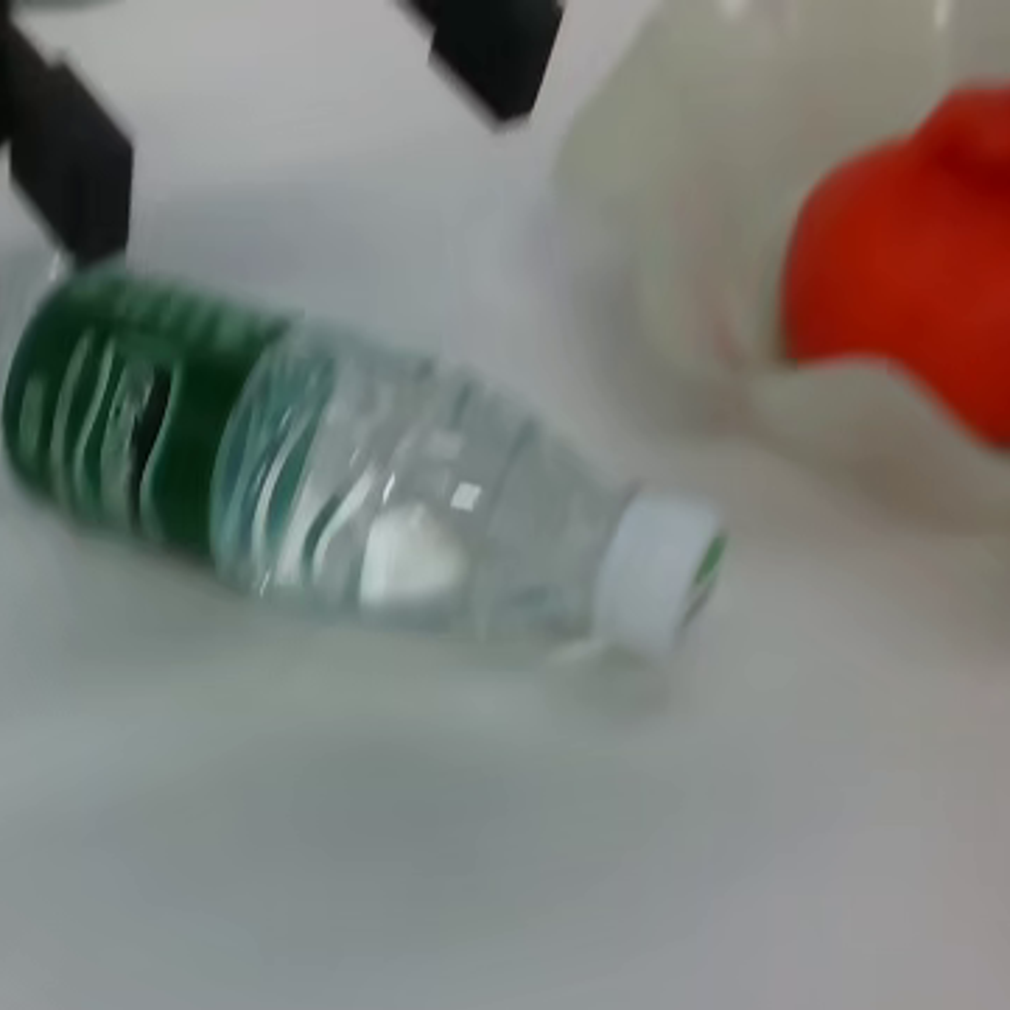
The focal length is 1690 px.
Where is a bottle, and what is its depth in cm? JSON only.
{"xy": [351, 477], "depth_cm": 34.0}
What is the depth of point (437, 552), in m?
0.340
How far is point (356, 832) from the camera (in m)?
0.336
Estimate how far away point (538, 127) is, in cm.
50.4
